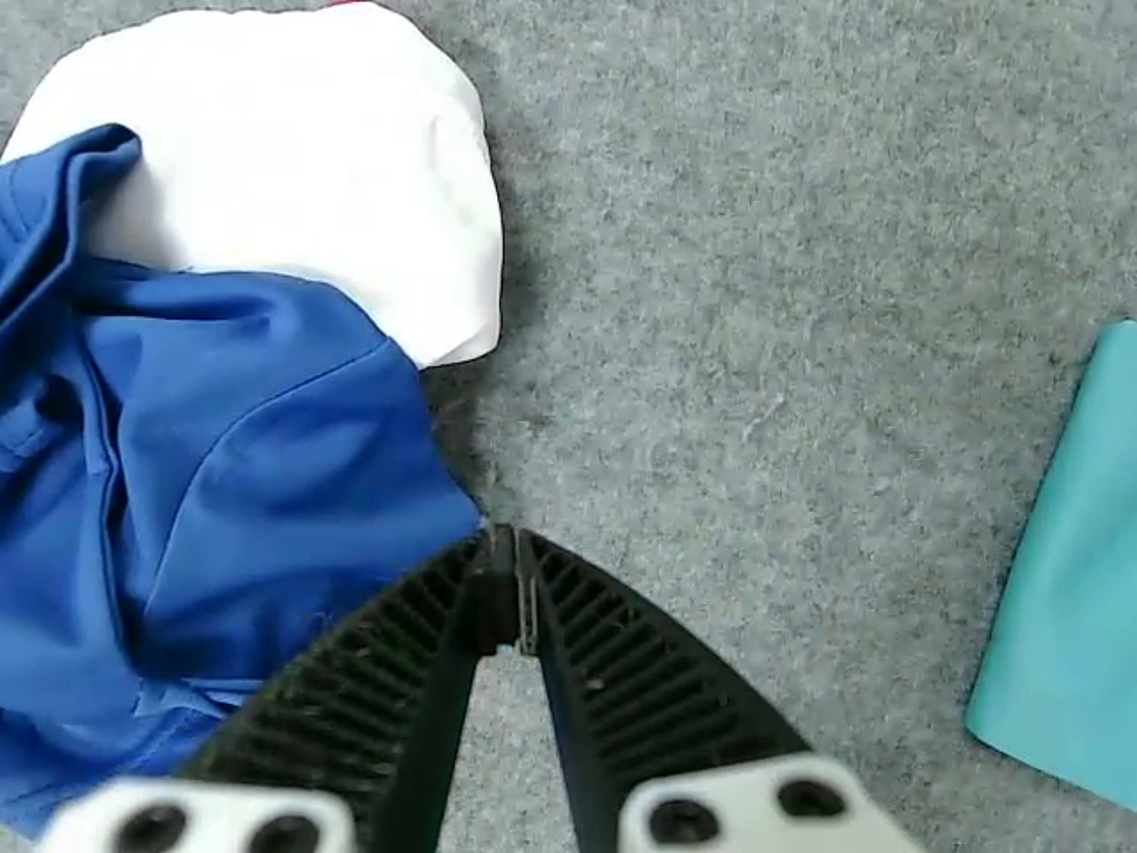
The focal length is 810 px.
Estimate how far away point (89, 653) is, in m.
0.19
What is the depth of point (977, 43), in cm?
26.8
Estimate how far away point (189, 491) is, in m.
0.20
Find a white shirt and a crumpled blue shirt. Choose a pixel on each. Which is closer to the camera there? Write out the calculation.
White shirt: pixel (304, 160), depth ≈ 22.8 cm
Crumpled blue shirt: pixel (231, 462), depth ≈ 20.6 cm
Compare the depths: 20.6 < 22.8
Closer to the camera: crumpled blue shirt
